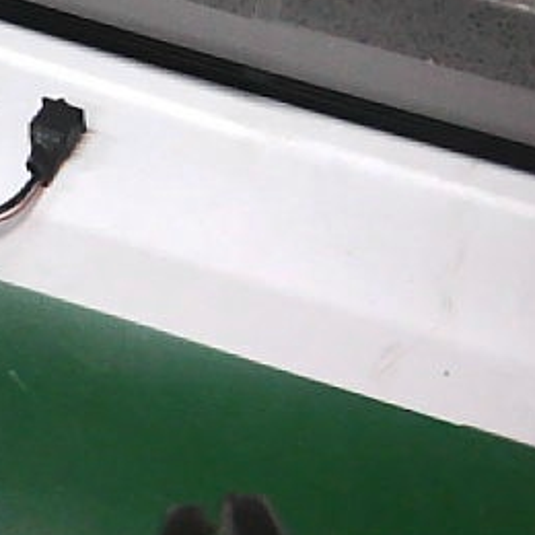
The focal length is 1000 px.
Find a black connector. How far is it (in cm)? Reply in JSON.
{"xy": [58, 124], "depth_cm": 45.4}
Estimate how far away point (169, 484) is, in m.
0.310
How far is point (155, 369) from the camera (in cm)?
32.9
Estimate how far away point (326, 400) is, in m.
0.325
